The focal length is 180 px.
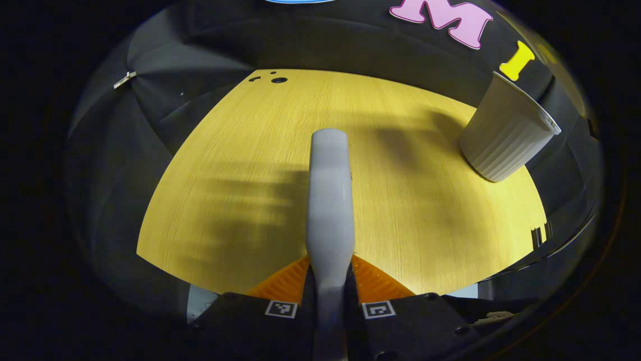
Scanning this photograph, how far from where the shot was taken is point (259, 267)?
0.626 ft

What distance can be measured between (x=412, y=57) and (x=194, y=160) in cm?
71.1

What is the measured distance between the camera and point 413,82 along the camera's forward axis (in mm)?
521

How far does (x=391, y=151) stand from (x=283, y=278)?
0.31 m

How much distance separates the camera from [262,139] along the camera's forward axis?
0.32 meters

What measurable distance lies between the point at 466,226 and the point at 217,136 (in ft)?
1.71

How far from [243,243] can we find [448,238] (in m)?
0.31

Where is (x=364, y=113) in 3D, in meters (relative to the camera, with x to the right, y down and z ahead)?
(0.105, -0.182, 0.393)

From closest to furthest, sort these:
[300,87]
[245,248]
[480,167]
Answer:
[245,248] < [480,167] < [300,87]

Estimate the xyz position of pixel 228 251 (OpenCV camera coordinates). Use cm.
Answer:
(-12.2, 10.6, 20.0)

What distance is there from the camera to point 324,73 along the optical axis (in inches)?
21.02

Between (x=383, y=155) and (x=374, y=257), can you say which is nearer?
(x=374, y=257)

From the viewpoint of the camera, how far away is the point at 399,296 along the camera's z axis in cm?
7.3

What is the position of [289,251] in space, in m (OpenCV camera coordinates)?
(-0.040, 0.100, 0.207)

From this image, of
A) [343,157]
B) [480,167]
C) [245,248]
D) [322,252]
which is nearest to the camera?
[322,252]

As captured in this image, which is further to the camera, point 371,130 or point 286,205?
point 371,130

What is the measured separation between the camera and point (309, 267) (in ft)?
0.38

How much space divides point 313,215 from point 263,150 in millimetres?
224

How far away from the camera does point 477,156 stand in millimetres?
289

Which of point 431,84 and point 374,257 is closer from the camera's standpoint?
point 374,257

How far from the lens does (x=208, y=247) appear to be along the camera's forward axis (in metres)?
0.20

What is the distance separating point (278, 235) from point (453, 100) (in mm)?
809

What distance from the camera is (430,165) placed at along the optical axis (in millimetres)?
309
